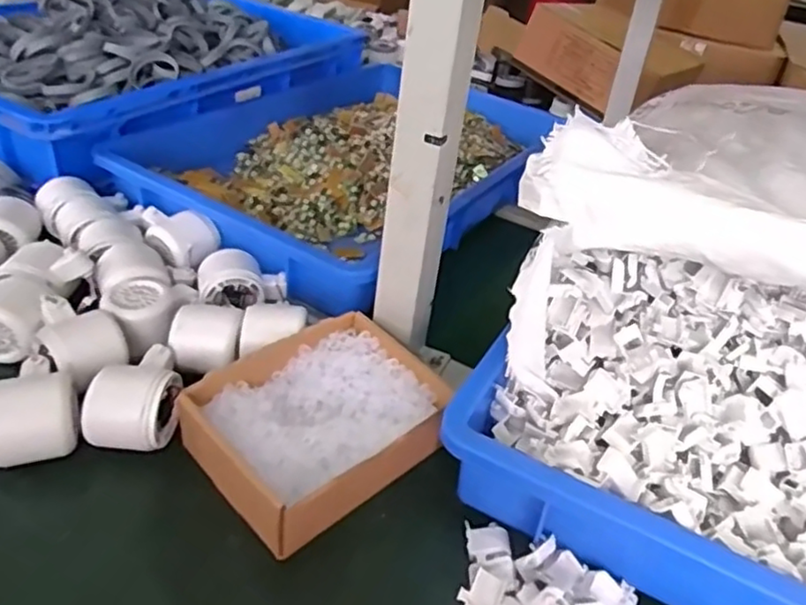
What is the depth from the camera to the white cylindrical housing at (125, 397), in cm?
49.1
